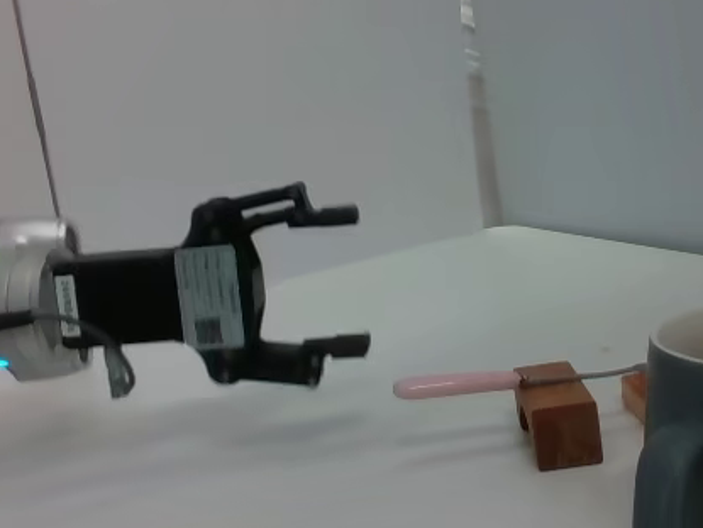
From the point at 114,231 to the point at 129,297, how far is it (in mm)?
378

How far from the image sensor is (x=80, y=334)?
20.07 inches

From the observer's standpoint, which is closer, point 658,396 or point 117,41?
point 658,396

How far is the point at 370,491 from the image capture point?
46.9 centimetres

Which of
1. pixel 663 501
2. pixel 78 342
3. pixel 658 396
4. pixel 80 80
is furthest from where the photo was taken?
pixel 80 80

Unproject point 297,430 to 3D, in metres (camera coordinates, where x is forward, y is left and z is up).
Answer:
(0.558, 0.029, -0.089)

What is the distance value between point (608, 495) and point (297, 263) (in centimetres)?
54.6

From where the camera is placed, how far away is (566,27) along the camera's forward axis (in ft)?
2.863

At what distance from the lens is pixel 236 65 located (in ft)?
2.908

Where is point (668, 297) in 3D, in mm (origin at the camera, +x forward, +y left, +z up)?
(700, -218, -23)

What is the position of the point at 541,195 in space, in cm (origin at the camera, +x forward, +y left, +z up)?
(96.8, -18.1, 6.5)

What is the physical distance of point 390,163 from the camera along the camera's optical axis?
3.167 feet

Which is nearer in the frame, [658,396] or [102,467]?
[658,396]

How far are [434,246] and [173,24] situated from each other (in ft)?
1.044

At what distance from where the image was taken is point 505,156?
3.293 ft

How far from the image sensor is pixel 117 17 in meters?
0.839

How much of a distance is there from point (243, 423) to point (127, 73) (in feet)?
1.267

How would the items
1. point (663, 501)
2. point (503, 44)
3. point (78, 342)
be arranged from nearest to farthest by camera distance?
1. point (663, 501)
2. point (78, 342)
3. point (503, 44)

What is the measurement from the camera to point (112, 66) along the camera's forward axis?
84.5 centimetres

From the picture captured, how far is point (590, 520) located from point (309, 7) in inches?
23.96

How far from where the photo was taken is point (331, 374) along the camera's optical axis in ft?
2.107

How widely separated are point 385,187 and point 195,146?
0.187m

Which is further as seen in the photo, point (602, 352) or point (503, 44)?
point (503, 44)
